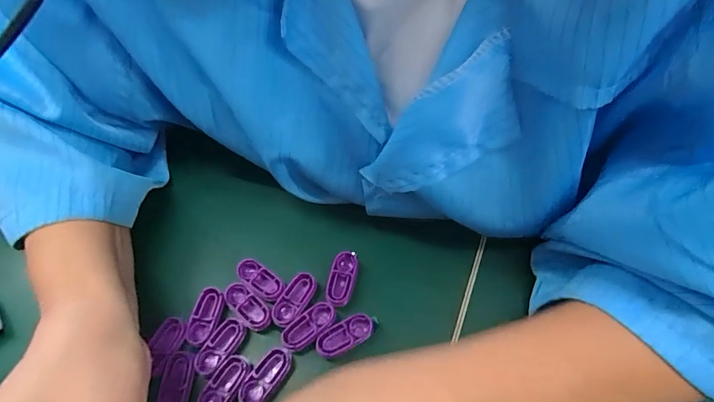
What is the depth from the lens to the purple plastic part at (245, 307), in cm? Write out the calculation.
Edge pixels: (226, 287), (268, 326)
Actual size across the line of sight ≈ 3.4 cm
Size in pixels = √((268 - 226)² + (326 - 287)²) = 57 px
Focal length ≈ 420 px
Depth = focal length × actual size / size in pixels = 420 × 3.4 / 57 = 25.1 cm
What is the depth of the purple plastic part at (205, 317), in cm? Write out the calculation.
Edge pixels: (217, 289), (192, 345)
Actual size across the line of sight ≈ 3.7 cm
Size in pixels = √((217 - 192)² + (345 - 289)²) = 61 px
Depth = focal length × actual size / size in pixels = 420 × 3.7 / 61 = 25.5 cm
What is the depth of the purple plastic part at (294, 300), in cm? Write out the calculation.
Edge pixels: (311, 275), (275, 325)
Actual size across the line of sight ≈ 3.7 cm
Size in pixels = √((311 - 275)² + (325 - 275)²) = 62 px
Depth = focal length × actual size / size in pixels = 420 × 3.7 / 62 = 25.1 cm
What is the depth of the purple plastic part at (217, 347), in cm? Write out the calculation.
Edge pixels: (239, 322), (199, 374)
Actual size across the line of sight ≈ 3.8 cm
Size in pixels = √((239 - 199)² + (374 - 322)²) = 66 px
Depth = focal length × actual size / size in pixels = 420 × 3.8 / 66 = 24.2 cm
